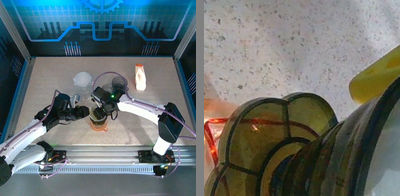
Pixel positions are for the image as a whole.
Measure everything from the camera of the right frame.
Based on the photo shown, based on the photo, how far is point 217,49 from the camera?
251mm

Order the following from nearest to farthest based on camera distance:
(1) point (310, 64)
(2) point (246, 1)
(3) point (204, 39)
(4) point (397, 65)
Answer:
(4) point (397, 65), (3) point (204, 39), (2) point (246, 1), (1) point (310, 64)

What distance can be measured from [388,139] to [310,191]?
4.1cm

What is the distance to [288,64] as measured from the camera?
30.0 centimetres

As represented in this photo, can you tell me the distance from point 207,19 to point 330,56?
0.13 meters

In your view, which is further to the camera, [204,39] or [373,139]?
[204,39]

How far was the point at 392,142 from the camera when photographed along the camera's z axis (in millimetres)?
85

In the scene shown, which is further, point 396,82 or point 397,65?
point 397,65

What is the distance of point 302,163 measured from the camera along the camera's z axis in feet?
0.44

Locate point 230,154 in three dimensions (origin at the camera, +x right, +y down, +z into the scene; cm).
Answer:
(-3.0, 2.4, 14.5)

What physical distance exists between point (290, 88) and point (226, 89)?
6.4 centimetres

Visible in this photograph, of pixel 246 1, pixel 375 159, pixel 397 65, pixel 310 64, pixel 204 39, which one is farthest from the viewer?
pixel 310 64

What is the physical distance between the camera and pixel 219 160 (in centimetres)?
14.4

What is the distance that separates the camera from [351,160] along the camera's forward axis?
89mm

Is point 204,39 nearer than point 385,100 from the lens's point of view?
No

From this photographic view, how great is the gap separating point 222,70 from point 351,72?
153 mm

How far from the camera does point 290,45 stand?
0.30 metres

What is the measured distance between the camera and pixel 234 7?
0.869ft

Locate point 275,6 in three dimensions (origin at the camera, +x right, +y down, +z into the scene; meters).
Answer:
(-0.021, -0.074, 0.294)

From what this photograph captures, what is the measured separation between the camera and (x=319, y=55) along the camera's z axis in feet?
1.08

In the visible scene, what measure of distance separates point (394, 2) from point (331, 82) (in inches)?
6.48

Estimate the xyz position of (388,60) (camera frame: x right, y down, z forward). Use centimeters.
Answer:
(4.5, -1.9, 17.9)

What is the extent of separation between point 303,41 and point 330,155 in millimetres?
217
